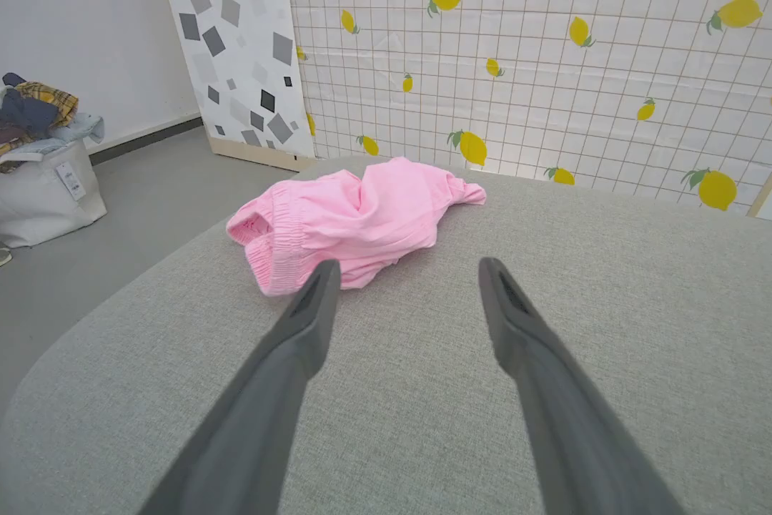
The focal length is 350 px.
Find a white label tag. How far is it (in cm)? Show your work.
Pixel: (65, 170)
Edges: (61, 164), (80, 198)
Span in pixels = √((80 − 61)² + (198 − 164)²) = 39 px
Actual span ≈ 10.0 cm
Depth = focal length × actual span / span in pixels = 350 × 10.0 / 39 = 89.7 cm
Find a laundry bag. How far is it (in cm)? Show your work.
Pixel: (30, 204)
Edges: (16, 168), (44, 240)
Span in pixels = √((44 − 16)² + (240 − 168)²) = 77 px
Actual span ≈ 20.4 cm
Depth = focal length × actual span / span in pixels = 350 × 20.4 / 77 = 92.7 cm
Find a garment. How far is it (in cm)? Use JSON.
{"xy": [344, 219], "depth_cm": 23.3}
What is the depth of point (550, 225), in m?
0.353
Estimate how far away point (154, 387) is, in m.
0.219
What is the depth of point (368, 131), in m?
1.020
